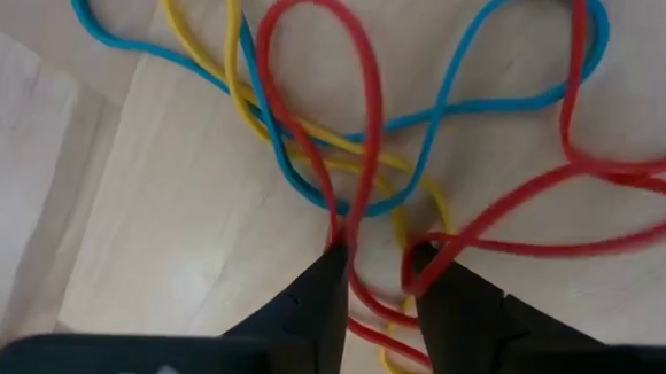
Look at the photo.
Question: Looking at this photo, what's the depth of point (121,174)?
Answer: Approximately 10.9 cm.

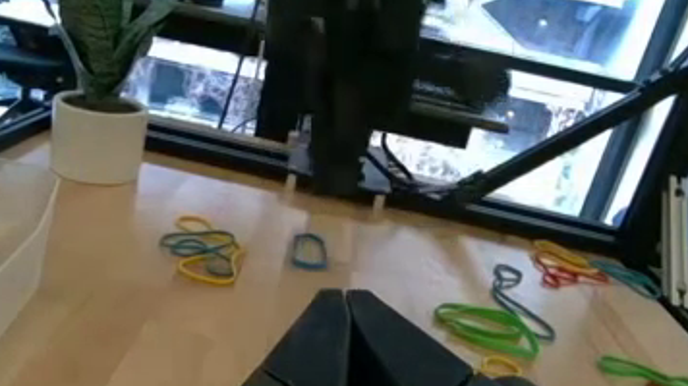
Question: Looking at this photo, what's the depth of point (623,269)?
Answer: Approximately 75.8 cm.

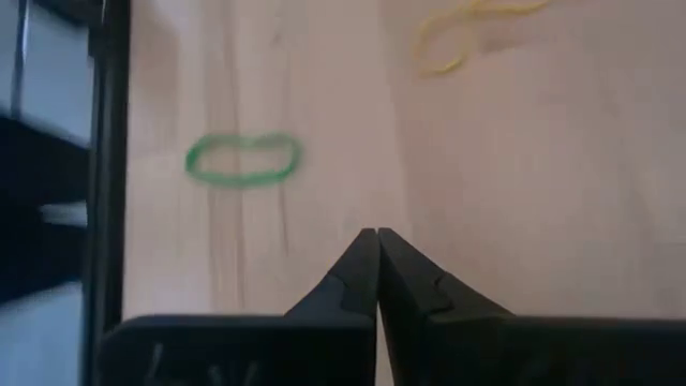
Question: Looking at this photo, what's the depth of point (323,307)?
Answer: Approximately 6.2 cm.

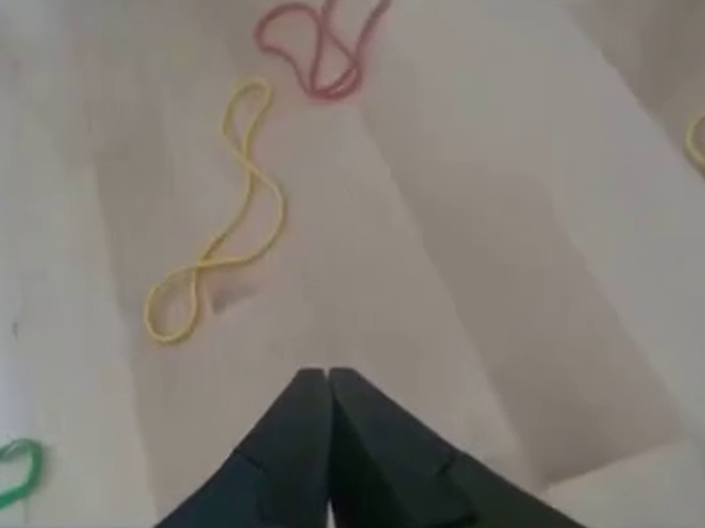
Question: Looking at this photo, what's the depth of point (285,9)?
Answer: Approximately 35.3 cm.

